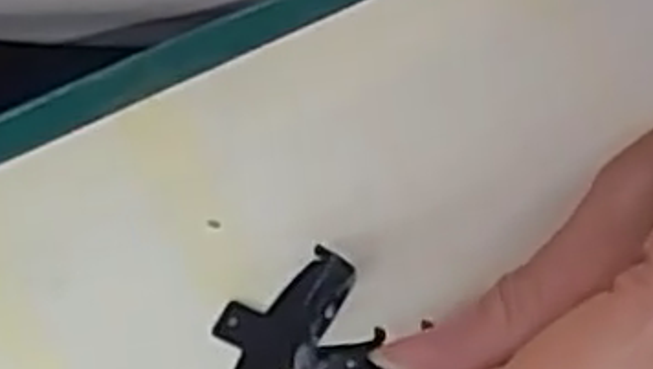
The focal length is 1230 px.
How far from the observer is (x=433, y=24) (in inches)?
11.56

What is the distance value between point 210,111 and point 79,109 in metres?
0.031

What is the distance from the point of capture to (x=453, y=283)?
264 millimetres

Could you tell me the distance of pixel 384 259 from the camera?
0.269 metres

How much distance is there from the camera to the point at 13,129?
297mm

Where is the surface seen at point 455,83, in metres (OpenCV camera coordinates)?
(0.030, -0.023, 0.285)

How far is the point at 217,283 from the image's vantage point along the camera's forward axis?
0.273m

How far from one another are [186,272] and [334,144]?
44 millimetres

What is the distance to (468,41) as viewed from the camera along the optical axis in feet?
0.954

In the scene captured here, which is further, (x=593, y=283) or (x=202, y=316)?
(x=202, y=316)

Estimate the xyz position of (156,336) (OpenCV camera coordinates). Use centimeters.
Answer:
(-3.6, 3.3, 27.0)

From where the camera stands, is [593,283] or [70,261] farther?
[70,261]

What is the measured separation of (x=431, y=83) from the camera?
286 mm

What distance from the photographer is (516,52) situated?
288mm

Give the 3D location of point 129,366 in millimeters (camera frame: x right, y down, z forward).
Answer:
(-42, 39, 267)

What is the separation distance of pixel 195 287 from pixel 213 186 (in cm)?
2.4

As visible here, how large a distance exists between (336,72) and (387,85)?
0.041ft

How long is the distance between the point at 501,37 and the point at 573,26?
1.7 cm

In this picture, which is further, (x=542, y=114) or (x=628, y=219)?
(x=542, y=114)

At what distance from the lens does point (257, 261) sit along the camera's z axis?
0.895ft

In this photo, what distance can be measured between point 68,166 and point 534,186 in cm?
10.5
